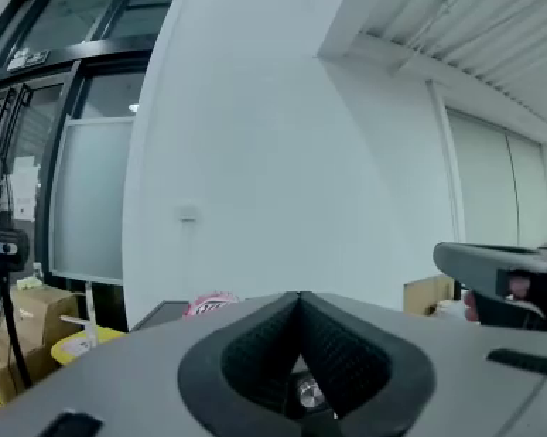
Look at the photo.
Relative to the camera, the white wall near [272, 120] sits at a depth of 1205 millimetres.
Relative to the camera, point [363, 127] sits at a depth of 1292 millimetres.
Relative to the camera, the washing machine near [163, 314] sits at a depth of 727 millimetres.
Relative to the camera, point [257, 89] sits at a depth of 1198 millimetres.
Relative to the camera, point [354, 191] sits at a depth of 1264 millimetres.
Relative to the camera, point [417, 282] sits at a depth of 1277 millimetres.
